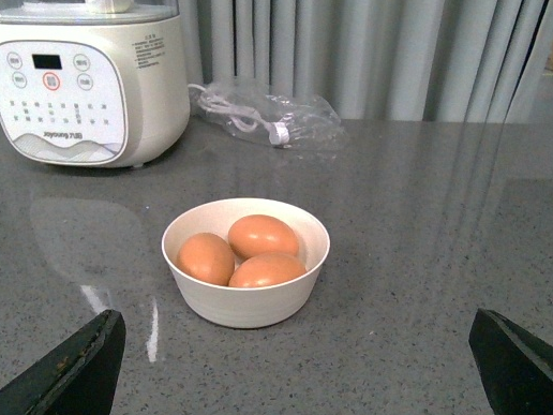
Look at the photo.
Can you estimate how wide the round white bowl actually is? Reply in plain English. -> roughly 4.3 inches
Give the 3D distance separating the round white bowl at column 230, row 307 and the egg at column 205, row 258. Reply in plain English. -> Just about 1.6 inches.
